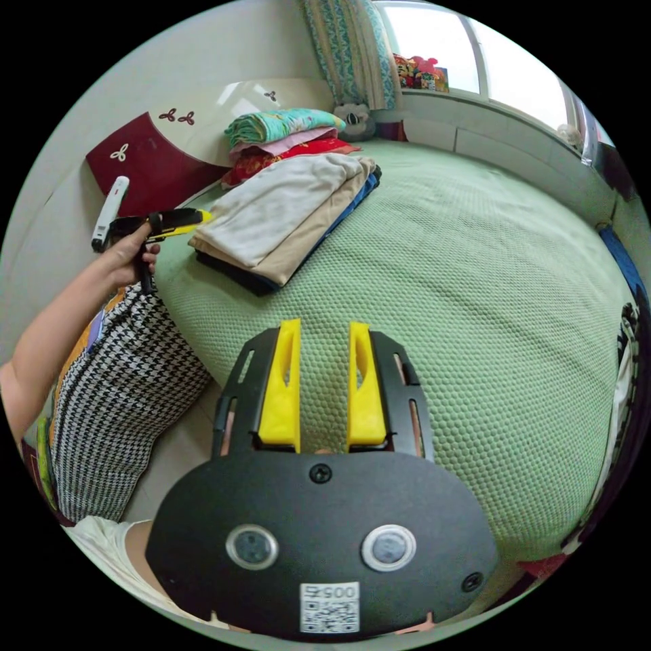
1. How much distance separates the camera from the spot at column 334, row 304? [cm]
approximately 21.1 centimeters
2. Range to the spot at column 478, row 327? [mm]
approximately 163 millimeters
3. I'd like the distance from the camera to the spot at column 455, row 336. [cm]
approximately 16.4 centimeters
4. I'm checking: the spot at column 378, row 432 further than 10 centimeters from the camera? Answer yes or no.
no
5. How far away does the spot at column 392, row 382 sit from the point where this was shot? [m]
approximately 0.077 meters
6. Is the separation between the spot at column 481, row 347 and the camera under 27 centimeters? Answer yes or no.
yes
